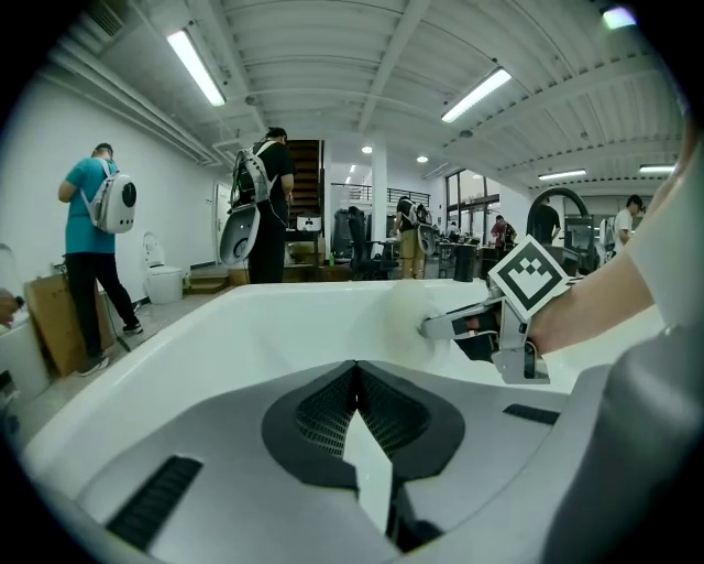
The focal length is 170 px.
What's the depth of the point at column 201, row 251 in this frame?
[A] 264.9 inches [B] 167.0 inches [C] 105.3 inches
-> [C]
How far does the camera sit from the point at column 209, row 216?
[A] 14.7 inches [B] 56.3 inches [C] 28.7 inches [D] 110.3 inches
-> [D]
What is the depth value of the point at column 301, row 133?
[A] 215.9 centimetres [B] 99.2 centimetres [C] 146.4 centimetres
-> [A]
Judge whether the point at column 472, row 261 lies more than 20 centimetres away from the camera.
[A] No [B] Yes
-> [B]
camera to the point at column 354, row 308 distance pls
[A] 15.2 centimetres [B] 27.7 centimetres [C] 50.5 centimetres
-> [B]
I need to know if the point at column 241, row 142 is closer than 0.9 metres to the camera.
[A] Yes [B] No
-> [B]
